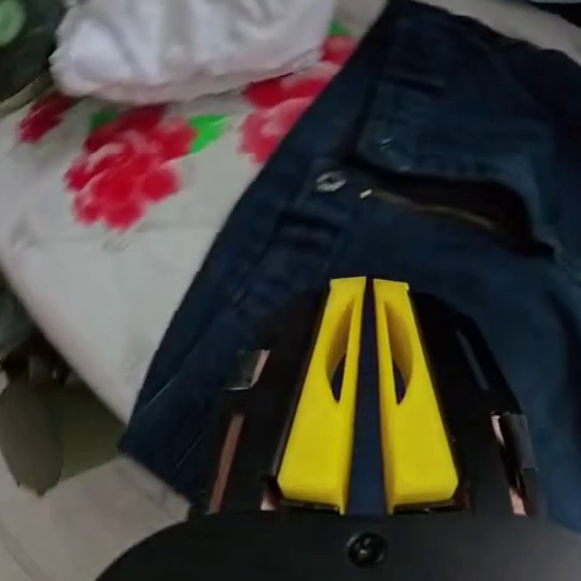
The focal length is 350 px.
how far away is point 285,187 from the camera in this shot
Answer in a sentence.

From where the picture was taken, point 285,187 is about 26.2 cm away.

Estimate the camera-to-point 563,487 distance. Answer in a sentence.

Point 563,487 sits 17.7 cm from the camera.

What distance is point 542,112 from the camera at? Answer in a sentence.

The depth of point 542,112 is 23.9 cm.

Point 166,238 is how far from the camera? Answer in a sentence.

In camera coordinates, point 166,238 has a depth of 27.6 cm.

